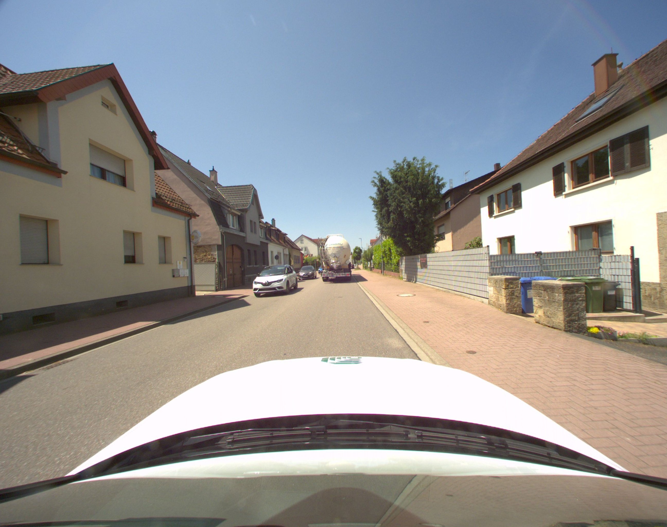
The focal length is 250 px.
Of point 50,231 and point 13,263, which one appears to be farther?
point 50,231

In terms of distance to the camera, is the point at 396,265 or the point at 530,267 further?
the point at 396,265

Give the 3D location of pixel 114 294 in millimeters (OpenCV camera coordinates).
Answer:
(-8309, 1190, 9283)

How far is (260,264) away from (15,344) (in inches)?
833

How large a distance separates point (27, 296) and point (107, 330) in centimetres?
240

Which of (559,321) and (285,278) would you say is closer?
(559,321)

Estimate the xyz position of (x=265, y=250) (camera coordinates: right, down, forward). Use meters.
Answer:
(-8.38, -1.36, 28.86)

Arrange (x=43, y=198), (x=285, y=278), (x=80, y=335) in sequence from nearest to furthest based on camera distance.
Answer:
(x=80, y=335)
(x=43, y=198)
(x=285, y=278)

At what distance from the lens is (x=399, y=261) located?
67.3 feet

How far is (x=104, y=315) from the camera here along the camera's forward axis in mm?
8741

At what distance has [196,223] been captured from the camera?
18085mm

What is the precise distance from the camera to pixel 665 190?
290 inches

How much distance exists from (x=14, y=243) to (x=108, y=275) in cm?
275

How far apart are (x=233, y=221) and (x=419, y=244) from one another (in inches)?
608

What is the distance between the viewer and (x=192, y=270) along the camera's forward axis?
14.1 m

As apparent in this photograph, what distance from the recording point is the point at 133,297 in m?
10.1

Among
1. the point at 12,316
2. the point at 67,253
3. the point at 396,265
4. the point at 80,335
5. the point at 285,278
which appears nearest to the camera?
the point at 80,335

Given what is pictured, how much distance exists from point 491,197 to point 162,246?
1899 cm

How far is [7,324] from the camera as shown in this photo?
6.26 m

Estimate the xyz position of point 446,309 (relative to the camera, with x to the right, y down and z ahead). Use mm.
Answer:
(3129, 1347, 7180)

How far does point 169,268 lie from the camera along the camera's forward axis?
1234cm

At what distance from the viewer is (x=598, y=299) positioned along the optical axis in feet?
24.8

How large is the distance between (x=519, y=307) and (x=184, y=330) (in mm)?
9052
